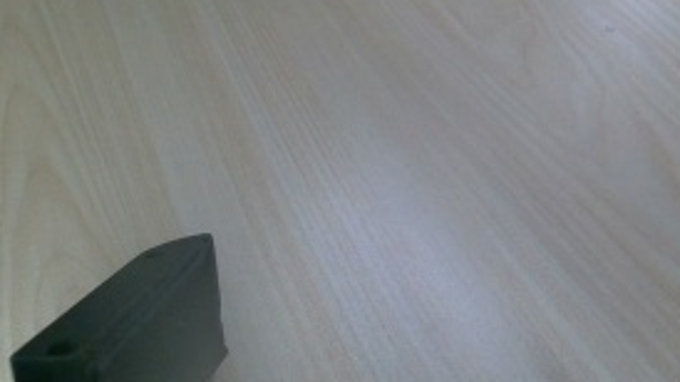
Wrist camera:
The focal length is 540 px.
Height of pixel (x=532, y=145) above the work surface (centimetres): 0.0
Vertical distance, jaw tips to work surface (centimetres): 4.1
